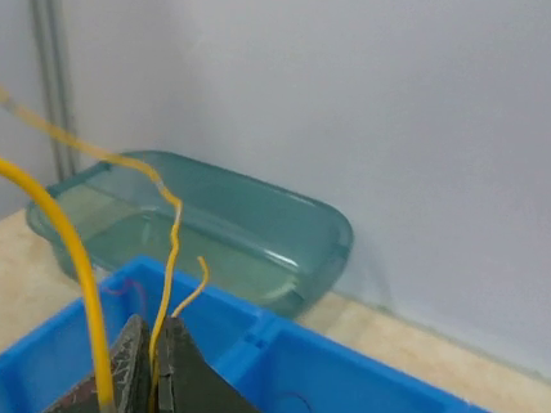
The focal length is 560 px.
How far apart, point to point, are the spot at <274, 185> and the spot at <37, 68>? Use millimeters. Leave out the unit.
Answer: 406
How far apart, point to point, are the spot at <389, 152> and the spot at <148, 248>? Use millimeters. Leave out the unit.
Answer: 326
How far apart, point to point, are the spot at <376, 377> and the spot at <143, 265>? Use millimeters. Leave out the unit.
Answer: 228
How far back from the lens is the spot at <389, 152>? Use millimeters. Leave out the unit.
Answer: 621
200 millimeters: is the spot at <376, 377> farther than that from the camera? True or false?
Answer: True
Can you see whether the spot at <274, 185> or the spot at <143, 265> is farther from the camera?
Answer: spot at <274, 185>
